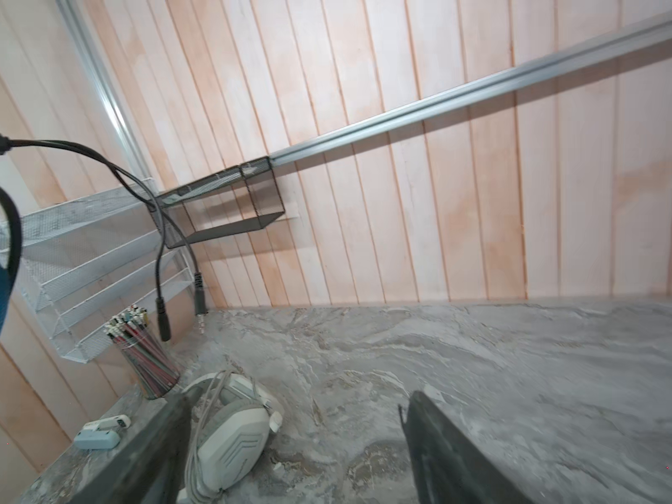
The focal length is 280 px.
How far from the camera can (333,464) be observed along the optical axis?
393 millimetres

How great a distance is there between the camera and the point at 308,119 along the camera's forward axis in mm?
619

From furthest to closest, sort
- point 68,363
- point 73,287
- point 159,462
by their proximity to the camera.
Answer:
point 68,363 → point 73,287 → point 159,462

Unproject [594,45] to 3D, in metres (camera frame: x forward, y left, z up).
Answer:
(0.429, -0.341, 0.260)

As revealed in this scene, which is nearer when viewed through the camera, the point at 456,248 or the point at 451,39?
the point at 451,39

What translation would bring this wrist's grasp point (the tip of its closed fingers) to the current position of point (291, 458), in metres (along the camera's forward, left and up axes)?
(0.318, 0.053, -0.234)

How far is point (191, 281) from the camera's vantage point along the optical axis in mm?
785

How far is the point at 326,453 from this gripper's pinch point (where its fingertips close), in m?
0.385

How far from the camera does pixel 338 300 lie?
2.536 feet

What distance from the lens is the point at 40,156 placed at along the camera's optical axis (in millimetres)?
582

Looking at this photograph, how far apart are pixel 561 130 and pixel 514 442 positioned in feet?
1.460

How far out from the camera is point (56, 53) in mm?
629

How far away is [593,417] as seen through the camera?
389 mm

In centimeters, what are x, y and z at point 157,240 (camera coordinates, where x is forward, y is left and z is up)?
(71.6, 49.4, 2.9)

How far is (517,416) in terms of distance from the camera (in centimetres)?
40.7

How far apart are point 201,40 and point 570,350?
0.903 meters

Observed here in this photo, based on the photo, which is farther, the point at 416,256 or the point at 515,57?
the point at 416,256

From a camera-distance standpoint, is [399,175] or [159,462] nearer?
[159,462]

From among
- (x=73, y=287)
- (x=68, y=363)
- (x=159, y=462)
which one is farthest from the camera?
(x=68, y=363)

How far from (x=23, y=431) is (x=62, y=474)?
0.167 m

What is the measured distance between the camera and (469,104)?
0.531m

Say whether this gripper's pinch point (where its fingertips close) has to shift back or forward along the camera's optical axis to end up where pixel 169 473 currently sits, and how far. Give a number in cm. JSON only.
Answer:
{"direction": "back", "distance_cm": 2.2}

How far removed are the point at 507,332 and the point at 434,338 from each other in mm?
116

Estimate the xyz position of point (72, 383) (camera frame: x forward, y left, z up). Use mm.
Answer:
(601, 634, -299)

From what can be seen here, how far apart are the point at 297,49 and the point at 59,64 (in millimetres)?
648

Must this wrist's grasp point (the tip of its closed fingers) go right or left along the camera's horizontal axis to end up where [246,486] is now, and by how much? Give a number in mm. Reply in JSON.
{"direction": "left", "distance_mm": 113}

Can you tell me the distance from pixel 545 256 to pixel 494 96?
0.297 metres
